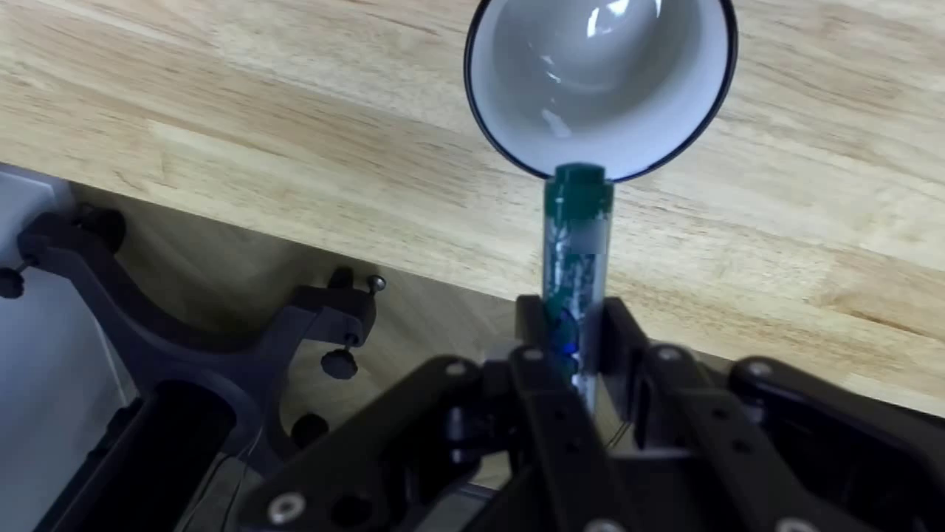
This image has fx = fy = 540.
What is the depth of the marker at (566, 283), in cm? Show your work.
True size ~ 1.8 cm
Edges: (543, 282), (604, 286)
Size in the image = sqrt((604 - 543)**2 + (286 - 282)**2) = 61 px
Distance = focal length * true size / size in the image = 540 * 1.8 / 61 = 15.9 cm
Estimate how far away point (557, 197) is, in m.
0.15
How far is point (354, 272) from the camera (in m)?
1.36
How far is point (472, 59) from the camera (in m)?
0.20
